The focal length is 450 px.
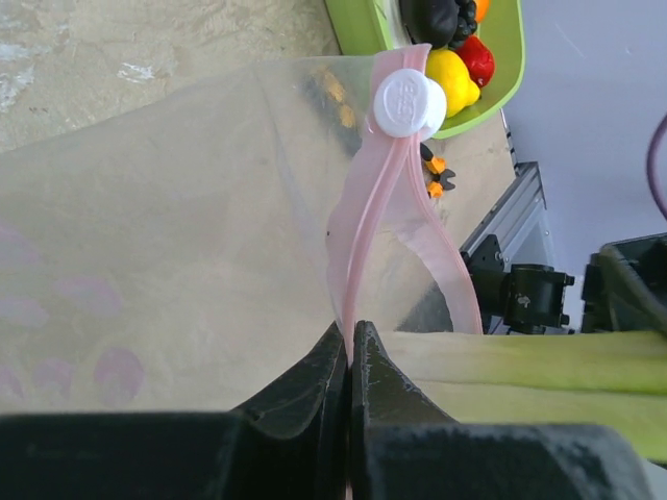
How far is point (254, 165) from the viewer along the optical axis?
15.73 inches

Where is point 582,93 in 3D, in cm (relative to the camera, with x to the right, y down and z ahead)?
(38.0, -24.0, 65.0)

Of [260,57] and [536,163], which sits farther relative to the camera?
[536,163]

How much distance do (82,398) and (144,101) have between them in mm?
212

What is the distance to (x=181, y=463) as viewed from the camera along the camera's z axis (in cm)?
3.1

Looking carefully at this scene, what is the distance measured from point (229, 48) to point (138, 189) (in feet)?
0.451

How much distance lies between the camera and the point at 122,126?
1.069ft

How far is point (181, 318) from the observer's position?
366 mm

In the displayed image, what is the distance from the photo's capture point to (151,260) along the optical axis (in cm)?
35.2

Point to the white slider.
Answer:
(410, 103)

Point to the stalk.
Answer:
[638,365]

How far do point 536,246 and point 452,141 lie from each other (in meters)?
0.325

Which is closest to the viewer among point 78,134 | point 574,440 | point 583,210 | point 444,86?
point 574,440

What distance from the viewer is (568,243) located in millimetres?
820

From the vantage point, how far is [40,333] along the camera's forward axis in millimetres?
311

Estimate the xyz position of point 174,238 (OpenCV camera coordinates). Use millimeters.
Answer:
(-121, -9, 360)

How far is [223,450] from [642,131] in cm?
77.7

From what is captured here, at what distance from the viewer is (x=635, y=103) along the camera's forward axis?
0.609 m

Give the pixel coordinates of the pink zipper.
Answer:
(389, 208)

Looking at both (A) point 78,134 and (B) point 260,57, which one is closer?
(A) point 78,134
